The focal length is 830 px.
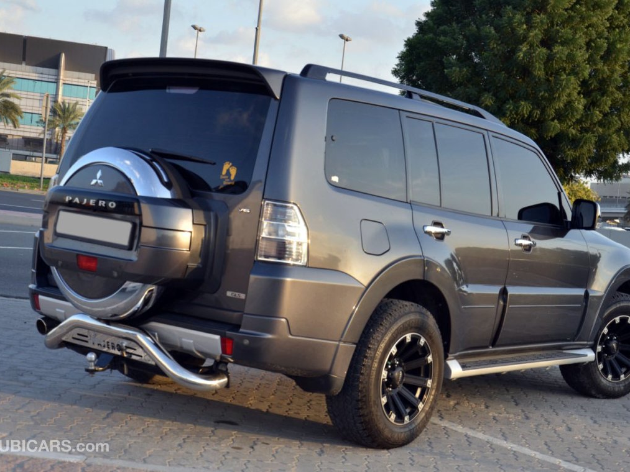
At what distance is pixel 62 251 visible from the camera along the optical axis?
4349 millimetres

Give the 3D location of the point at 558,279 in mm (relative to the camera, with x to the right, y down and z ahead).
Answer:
(1717, 305, 5799)

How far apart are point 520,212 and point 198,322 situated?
8.33ft

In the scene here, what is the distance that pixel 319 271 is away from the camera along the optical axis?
4104 millimetres

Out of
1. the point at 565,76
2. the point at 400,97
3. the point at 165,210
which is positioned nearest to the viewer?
the point at 165,210

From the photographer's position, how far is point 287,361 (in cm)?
408

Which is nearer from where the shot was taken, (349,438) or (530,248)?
(349,438)

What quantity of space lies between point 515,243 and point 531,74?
18663 millimetres

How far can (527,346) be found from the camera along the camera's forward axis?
18.5 ft

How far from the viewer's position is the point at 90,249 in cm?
423

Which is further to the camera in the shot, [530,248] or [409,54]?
[409,54]

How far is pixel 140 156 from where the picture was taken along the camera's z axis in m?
4.28

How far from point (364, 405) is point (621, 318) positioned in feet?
10.2

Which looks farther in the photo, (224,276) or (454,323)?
(454,323)

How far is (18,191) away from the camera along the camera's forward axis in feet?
127

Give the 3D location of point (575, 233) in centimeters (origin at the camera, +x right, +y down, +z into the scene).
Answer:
(191, -2, 603)

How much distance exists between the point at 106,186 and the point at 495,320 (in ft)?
8.35

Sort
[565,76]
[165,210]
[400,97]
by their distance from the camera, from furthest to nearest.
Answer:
[565,76]
[400,97]
[165,210]

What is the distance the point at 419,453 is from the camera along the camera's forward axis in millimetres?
4602

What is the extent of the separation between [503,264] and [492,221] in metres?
0.29

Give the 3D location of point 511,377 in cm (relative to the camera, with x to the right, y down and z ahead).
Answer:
(170, 123, 712)

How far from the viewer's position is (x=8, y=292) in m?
9.08

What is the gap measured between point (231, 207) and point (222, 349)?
2.29 ft
